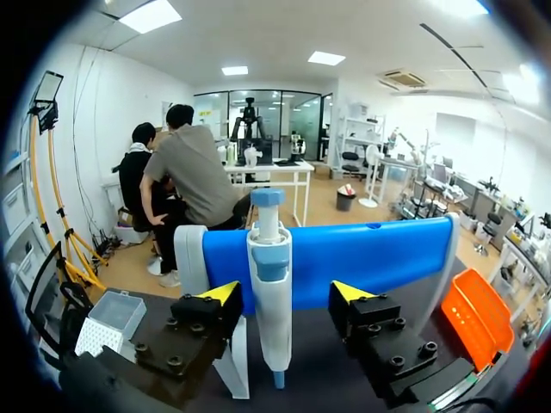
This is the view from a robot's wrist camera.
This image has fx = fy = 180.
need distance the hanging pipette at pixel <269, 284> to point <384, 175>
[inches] around 122.3 inches
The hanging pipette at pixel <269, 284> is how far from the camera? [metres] around 0.092 metres
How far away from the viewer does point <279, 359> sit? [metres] around 0.112 metres
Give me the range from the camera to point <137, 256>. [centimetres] around 142.5 centimetres
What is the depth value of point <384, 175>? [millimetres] around 2638 millimetres
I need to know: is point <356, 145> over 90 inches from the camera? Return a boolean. true
